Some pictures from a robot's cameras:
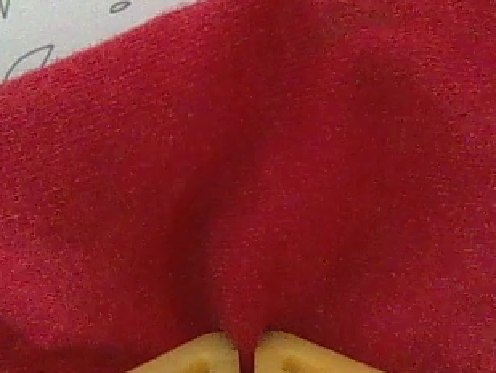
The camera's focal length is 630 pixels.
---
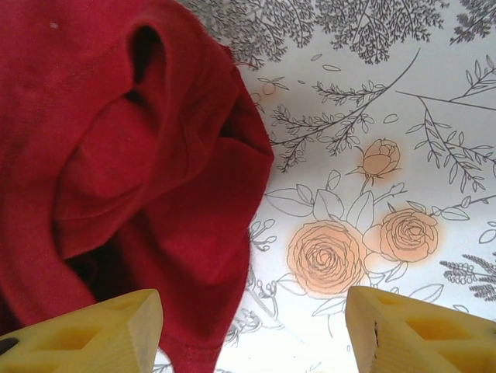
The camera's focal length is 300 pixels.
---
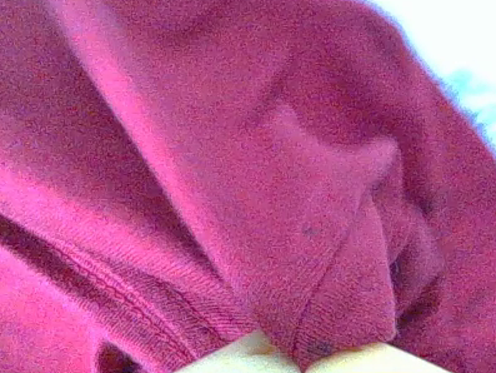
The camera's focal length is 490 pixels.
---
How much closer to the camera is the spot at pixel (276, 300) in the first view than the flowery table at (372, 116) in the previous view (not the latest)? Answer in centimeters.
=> 5.6 cm.
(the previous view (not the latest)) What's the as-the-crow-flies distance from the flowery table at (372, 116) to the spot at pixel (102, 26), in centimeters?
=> 13.4 cm.
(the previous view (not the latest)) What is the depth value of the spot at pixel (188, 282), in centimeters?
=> 15.4 cm.
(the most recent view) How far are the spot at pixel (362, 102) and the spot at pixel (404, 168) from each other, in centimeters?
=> 4.1 cm.
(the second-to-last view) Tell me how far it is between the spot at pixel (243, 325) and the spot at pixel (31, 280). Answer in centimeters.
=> 10.4 cm.
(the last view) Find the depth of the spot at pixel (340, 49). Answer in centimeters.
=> 25.9 cm.
